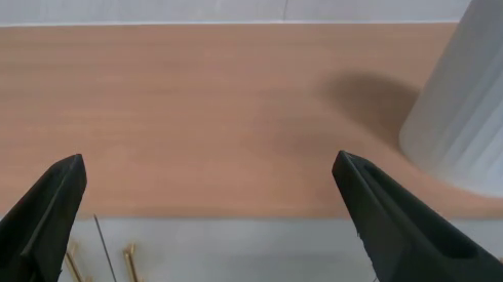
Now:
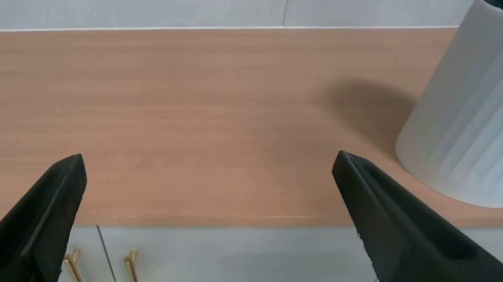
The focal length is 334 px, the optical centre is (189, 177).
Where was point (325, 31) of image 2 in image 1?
[326, 26]
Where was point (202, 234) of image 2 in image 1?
[202, 226]
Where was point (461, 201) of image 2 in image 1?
[465, 193]
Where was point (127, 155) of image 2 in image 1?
[126, 147]
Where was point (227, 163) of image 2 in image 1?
[227, 155]
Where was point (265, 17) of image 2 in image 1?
[266, 12]
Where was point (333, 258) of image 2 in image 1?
[335, 252]
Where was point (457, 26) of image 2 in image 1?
[458, 20]
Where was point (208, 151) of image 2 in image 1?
[209, 143]
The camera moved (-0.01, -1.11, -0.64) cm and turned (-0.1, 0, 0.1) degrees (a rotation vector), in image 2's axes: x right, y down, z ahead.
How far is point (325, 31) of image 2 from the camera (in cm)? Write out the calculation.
Same point in image 1: (326, 26)
Lens distortion: small
Corrected for the turn = (326, 26) rotated by (0.1, 0, -0.1) degrees = (326, 25)
Shift in y = 25 - 31 = -6 px, too small to triangulate
Depth by eye ~ 82.4 cm
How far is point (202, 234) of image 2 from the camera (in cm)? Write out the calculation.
Same point in image 1: (202, 226)
Lens distortion: small
Corrected for the turn = (202, 226) rotated by (0.1, 0, -0.1) degrees = (202, 225)
Shift in y = 225 - 234 = -9 px, too small to triangulate
Depth by eye ~ 40.8 cm
